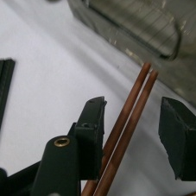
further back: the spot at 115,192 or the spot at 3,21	The spot at 3,21
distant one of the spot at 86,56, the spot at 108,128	The spot at 86,56
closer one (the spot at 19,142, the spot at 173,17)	The spot at 173,17
